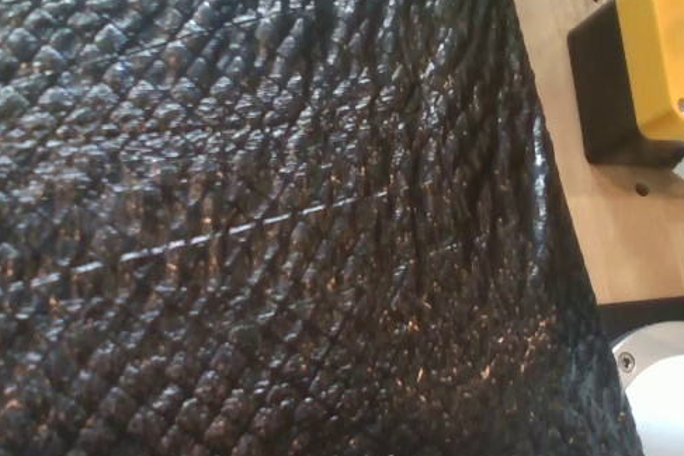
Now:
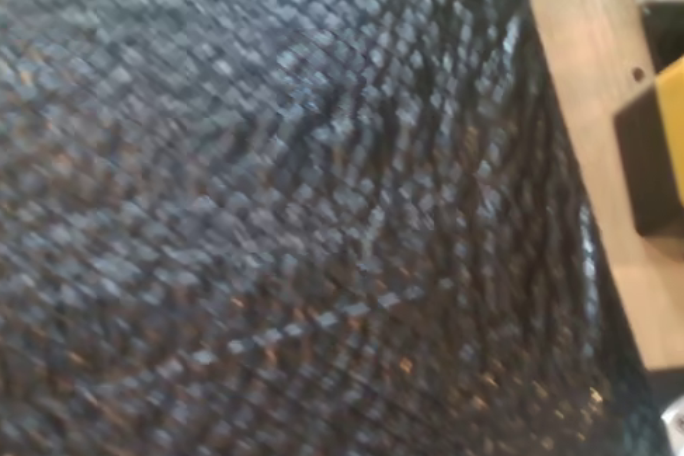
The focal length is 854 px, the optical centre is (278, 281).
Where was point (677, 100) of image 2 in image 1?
[639, 14]
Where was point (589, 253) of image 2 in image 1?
[540, 168]
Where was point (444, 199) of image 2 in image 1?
[383, 102]
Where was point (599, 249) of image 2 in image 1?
[551, 165]
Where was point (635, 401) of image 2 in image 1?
[582, 330]
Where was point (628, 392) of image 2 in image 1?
[575, 319]
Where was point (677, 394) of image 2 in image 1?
[623, 332]
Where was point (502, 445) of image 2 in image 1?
[434, 374]
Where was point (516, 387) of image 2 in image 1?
[453, 311]
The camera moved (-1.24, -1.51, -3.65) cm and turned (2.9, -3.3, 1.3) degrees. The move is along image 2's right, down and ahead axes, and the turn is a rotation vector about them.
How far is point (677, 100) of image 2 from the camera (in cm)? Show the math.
Match in image 1: (639, 14)
Lens distortion: small
Corrected for the turn = (639, 14) rotated by (-2.9, 3.3, -1.3) degrees = (687, 46)
Shift in y = 46 - 100 = -54 px
Pixels from centre = 46 - 281 = -235 px
Depth = (focal length * move down - pixels from centre * move ahead) / shift = (854 * (-1.51) - (-235) * (-3.65)) / (-54) = (-1289.54 - 857.75) / (-54) = -2147.29 / (-54) = 39.8 cm
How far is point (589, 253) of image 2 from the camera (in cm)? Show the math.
Match in image 1: (540, 168)
Lens distortion: small
Corrected for the turn = (540, 168) rotated by (-2.9, 3.3, -1.3) degrees = (591, 203)
Shift in y = 203 - 253 = -50 px
Pixels from centre = 203 - 281 = -78 px
Depth = (focal length * move down - pixels from centre * move ahead) / shift = (854 * (-1.51) - (-78) * (-3.65)) / (-50) = (-1289.54 - 284.7) / (-50) = -1574.24 / (-50) = 31.5 cm
